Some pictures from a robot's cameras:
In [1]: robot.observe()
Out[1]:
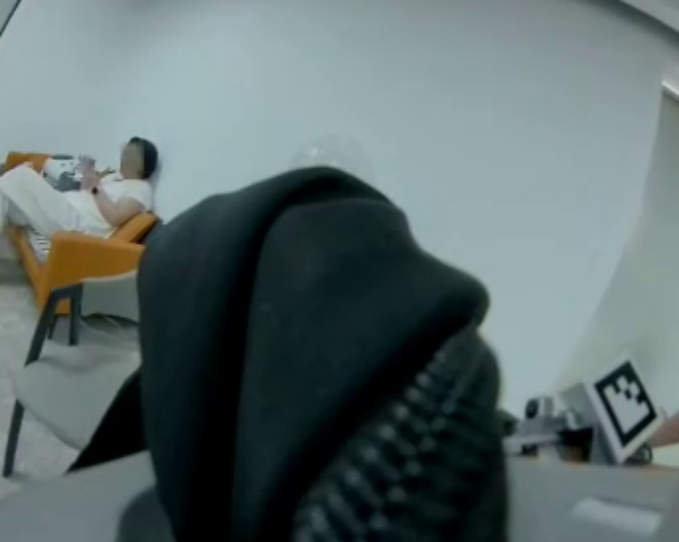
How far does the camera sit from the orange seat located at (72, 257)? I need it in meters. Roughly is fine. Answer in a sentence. Relative to the camera, the orange seat located at (72, 257) sits at a depth of 0.9 meters.
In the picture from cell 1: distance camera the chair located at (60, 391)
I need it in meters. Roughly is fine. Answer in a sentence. Relative to the camera, the chair located at (60, 391) sits at a depth of 0.5 meters.
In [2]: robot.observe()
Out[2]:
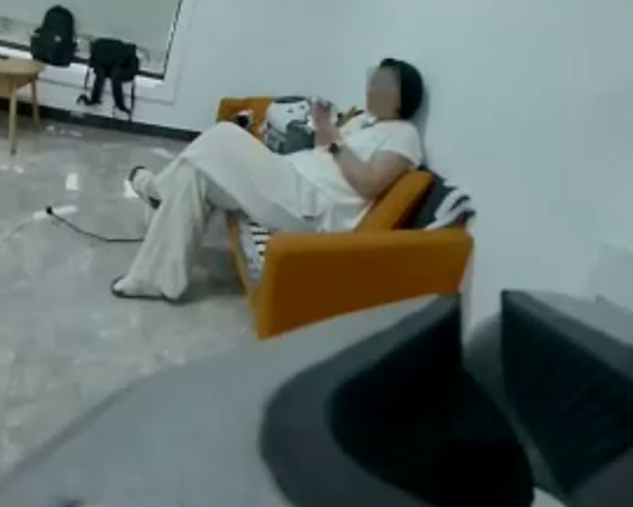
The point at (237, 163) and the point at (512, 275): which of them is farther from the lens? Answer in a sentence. Out of the point at (237, 163) and the point at (512, 275), the one further from the camera is the point at (237, 163).
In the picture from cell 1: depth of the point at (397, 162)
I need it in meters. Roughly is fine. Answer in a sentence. The picture puts the point at (397, 162) at a depth of 1.2 meters.
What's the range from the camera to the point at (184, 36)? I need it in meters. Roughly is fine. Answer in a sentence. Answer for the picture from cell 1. The camera depth at the point at (184, 36) is 1.7 meters.
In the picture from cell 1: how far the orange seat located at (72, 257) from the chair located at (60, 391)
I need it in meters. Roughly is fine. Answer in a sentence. The 3D distance between the orange seat located at (72, 257) and the chair located at (60, 391) comes to 0.8 meters.
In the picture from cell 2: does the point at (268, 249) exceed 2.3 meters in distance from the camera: no
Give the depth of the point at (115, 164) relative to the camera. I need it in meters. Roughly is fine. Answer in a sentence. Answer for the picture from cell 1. The distance from the camera to the point at (115, 164) is 1.8 meters.
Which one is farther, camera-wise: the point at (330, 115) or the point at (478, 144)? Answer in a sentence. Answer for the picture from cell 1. Of the point at (330, 115) and the point at (478, 144), the camera is farther from the point at (330, 115).
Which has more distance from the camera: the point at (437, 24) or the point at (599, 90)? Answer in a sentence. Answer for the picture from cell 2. Of the point at (599, 90) and the point at (437, 24), the more distant from the viewpoint is the point at (437, 24).
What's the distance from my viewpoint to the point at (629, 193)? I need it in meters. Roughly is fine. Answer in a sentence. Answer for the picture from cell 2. From the lens, the point at (629, 193) is about 0.6 meters away.
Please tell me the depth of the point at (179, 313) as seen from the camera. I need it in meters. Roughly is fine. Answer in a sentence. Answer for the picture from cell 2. Along the camera's viewing axis, the point at (179, 313) is 1.4 meters out.
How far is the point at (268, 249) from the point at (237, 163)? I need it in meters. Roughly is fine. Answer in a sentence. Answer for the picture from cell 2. Between the point at (268, 249) and the point at (237, 163), the distance is 0.5 meters.
